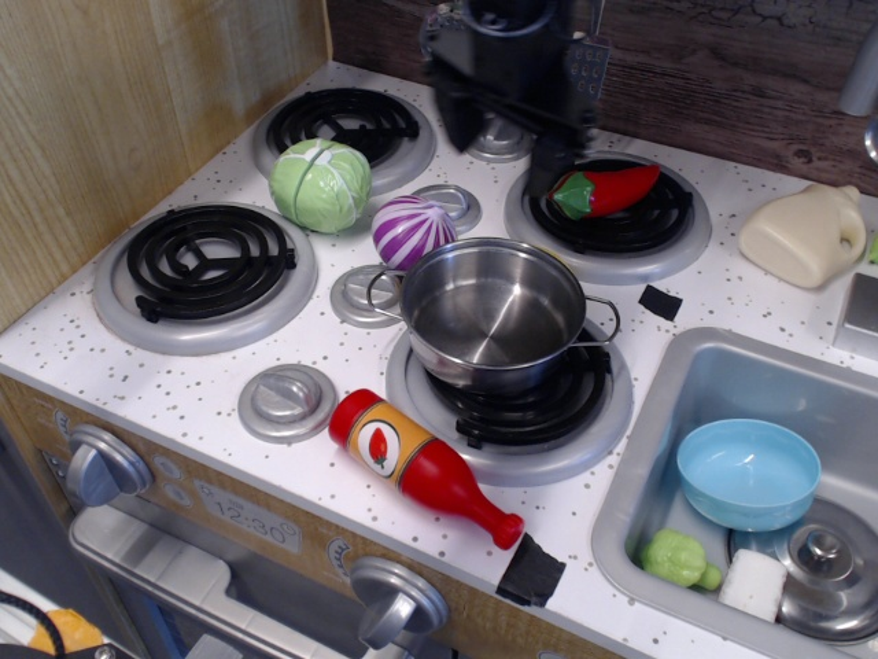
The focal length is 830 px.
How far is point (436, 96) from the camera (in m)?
0.442
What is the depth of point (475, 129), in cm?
47.7
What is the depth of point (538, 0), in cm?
36.5
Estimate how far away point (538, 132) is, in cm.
41.8
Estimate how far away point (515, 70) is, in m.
0.388
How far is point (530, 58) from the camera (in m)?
0.390
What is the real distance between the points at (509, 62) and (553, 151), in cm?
5.1
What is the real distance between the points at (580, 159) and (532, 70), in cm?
5.0
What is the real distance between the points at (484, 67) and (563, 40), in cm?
4.3
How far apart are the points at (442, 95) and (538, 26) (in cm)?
8.3
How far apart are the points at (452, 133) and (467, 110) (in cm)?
1.5
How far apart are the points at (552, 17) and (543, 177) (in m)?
0.082
